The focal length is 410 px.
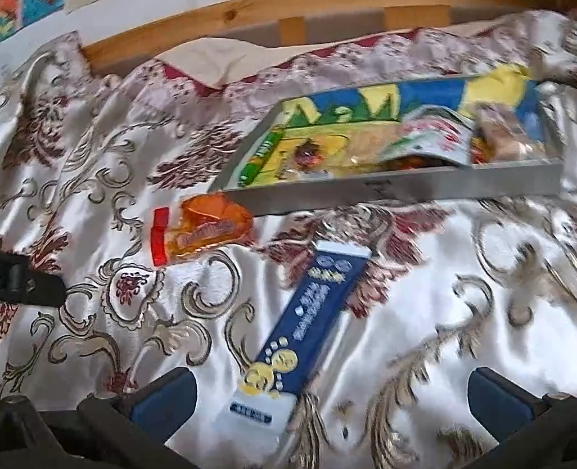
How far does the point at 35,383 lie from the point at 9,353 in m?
0.053

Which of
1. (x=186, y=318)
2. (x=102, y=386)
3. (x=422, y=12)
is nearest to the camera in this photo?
(x=102, y=386)

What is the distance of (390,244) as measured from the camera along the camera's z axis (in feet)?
1.078

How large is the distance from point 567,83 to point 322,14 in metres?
0.449

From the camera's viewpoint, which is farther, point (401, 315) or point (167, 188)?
point (167, 188)

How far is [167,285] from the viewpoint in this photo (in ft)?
1.120

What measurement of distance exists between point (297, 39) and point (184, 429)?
0.687 metres

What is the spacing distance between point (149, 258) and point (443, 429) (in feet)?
0.987

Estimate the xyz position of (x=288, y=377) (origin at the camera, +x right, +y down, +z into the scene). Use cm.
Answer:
(-0.1, 9.0, 25.5)

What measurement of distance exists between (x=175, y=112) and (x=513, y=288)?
582 mm

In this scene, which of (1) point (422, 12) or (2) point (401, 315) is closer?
(2) point (401, 315)

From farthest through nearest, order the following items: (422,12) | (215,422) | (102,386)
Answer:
(422,12)
(102,386)
(215,422)

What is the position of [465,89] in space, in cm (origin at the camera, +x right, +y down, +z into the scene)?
(23.4, -20.2, 51.3)

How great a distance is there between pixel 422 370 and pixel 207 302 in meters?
0.175

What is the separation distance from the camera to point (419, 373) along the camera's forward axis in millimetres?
233

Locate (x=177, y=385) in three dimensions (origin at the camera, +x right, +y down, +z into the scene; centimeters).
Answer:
(-3.3, 4.3, 11.4)

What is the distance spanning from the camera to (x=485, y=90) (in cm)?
49.4

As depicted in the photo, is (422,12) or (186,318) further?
(422,12)

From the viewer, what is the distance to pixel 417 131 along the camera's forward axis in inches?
15.05

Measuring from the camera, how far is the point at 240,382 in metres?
0.260

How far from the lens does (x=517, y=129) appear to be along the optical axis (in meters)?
0.354

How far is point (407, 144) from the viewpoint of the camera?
0.366 metres

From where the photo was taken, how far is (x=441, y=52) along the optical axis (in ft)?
1.913
